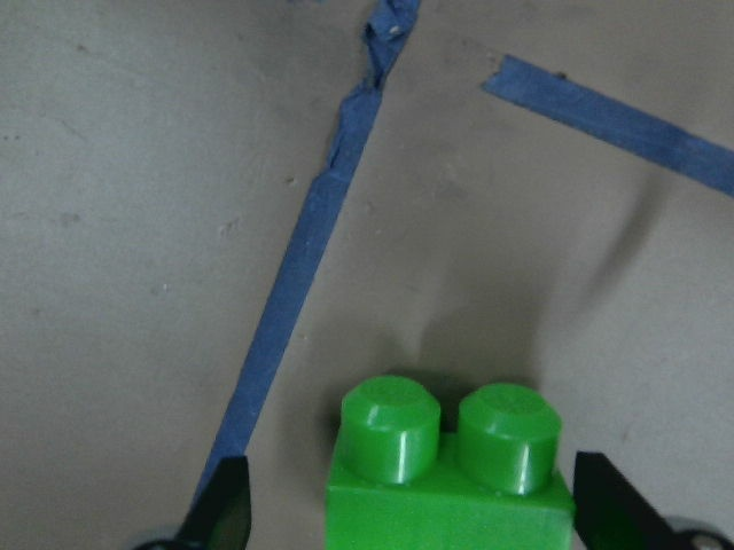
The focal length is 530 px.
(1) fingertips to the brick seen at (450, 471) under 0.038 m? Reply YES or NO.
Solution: YES
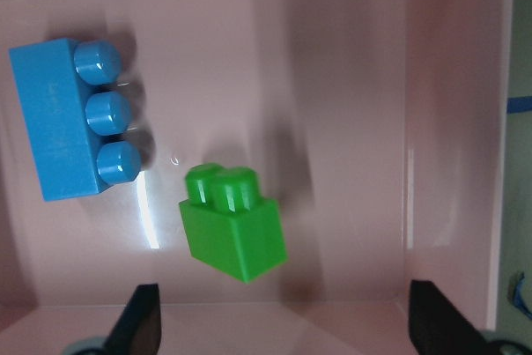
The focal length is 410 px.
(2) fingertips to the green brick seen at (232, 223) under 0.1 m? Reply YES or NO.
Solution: YES
